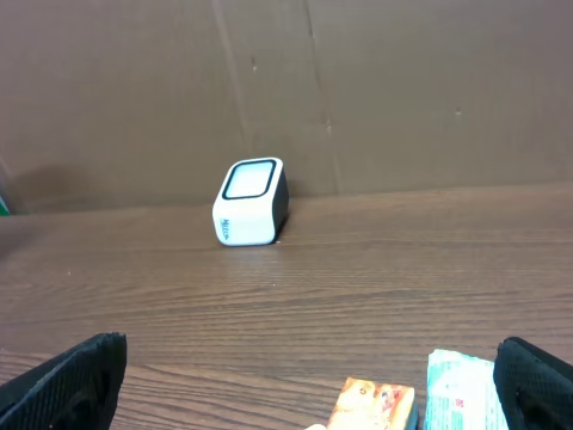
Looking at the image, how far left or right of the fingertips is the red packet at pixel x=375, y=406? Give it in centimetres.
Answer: right by 4.2
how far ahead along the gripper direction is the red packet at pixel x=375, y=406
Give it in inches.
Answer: 4.3
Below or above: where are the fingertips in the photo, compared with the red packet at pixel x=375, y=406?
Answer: above
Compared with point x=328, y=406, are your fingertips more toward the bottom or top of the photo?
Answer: top
